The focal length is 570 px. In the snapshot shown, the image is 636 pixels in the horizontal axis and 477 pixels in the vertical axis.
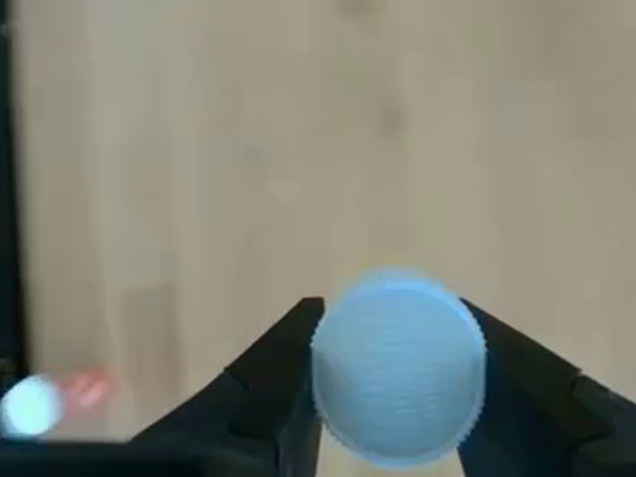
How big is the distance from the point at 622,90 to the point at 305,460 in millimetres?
310

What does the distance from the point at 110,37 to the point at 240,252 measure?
0.528ft

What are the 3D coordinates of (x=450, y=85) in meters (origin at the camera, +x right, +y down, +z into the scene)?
(0.076, -0.089, 0.324)

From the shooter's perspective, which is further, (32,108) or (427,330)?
(32,108)

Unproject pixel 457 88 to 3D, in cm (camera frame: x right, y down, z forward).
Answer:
(8.0, -8.6, 32.4)

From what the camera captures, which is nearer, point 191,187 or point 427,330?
point 427,330

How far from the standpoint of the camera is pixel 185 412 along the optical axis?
0.213 ft

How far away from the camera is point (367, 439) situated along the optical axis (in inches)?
3.32

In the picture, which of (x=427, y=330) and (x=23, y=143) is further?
(x=23, y=143)

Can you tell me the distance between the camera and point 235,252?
0.333m

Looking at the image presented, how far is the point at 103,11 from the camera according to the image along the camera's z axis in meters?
0.356

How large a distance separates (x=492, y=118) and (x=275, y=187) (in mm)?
130

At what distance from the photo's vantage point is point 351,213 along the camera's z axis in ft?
1.071

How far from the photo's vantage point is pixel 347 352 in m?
0.084

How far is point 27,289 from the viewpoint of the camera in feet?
1.146

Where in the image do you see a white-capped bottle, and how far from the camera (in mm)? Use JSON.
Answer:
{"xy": [399, 368], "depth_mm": 83}

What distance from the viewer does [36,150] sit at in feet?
1.167

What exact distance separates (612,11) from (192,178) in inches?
10.29
